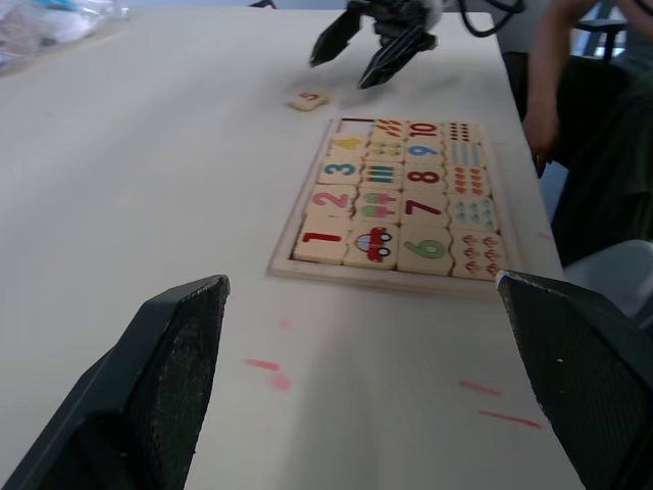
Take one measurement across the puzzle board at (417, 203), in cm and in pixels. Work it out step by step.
Actual span ≈ 13.4 cm
Opposite edges: (300, 193), (508, 212)
Span in the image = sqrt((508 - 300)^2 + (212 - 193)^2) = 209 px
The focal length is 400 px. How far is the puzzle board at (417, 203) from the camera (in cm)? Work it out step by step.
Distance from the camera = focal length * actual span / span in the image = 400 * 13.4 / 209 = 25.6 cm
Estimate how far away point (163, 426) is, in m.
0.063
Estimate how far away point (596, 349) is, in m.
0.066
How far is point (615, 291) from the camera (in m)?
0.371
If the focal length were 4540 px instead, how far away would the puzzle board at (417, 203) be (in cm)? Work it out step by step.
Distance from the camera = focal length * actual span / span in the image = 4540 * 13.4 / 209 = 291.1 cm
